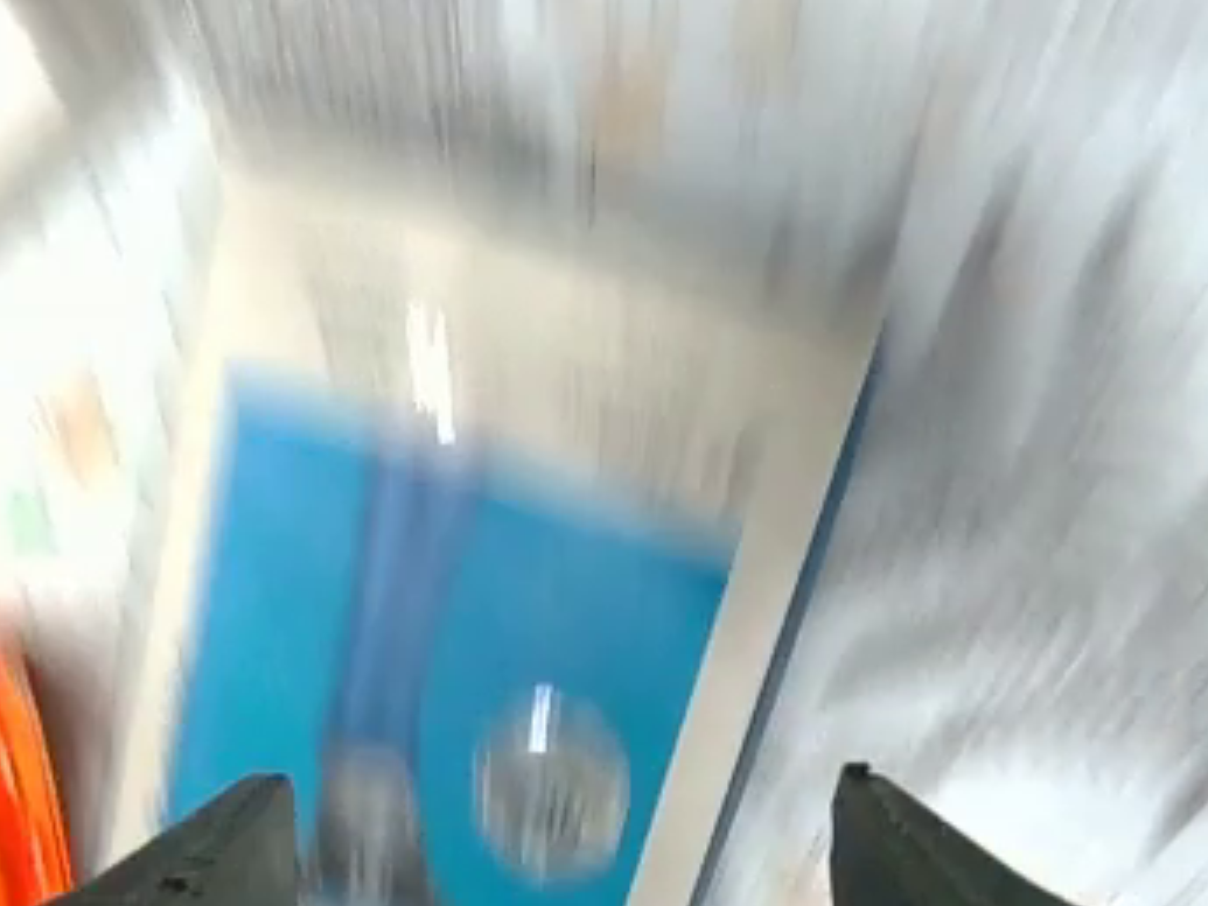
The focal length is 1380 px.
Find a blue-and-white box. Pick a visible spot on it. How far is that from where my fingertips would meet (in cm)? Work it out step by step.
Where the fingertips would meet: pixel (562, 804), depth ≈ 14.9 cm
Blue-and-white box: pixel (498, 480), depth ≈ 22.2 cm
Ahead = object depth - fingertip depth = 22.2 - 14.9 = 7.3 cm
Right of the fingertips ≈ -1.1 cm
Down from the fingertips ≈ -4.3 cm
Distance = √(ahead² + right² + down²) = √(7.3² + (-1.1)² + (-4.3)²) = 8.5 cm
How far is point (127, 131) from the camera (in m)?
0.257
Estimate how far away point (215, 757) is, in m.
0.253
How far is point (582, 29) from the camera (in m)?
0.230
